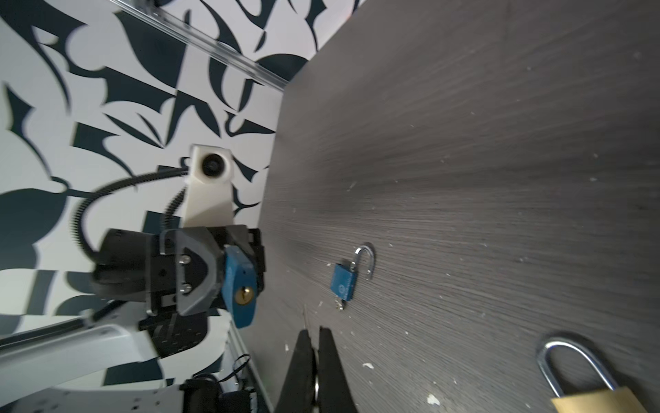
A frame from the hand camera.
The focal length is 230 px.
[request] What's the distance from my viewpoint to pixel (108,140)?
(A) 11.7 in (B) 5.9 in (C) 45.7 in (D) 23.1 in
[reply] (D) 23.1 in
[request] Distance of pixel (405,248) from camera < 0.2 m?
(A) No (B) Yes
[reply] (A) No
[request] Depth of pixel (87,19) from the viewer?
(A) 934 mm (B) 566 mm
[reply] (B) 566 mm
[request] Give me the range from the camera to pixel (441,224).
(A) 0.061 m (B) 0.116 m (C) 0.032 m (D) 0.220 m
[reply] (D) 0.220 m
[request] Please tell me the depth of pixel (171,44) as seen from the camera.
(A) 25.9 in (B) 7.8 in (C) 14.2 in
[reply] (A) 25.9 in
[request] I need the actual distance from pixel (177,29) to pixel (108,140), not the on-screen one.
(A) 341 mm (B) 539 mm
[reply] (A) 341 mm
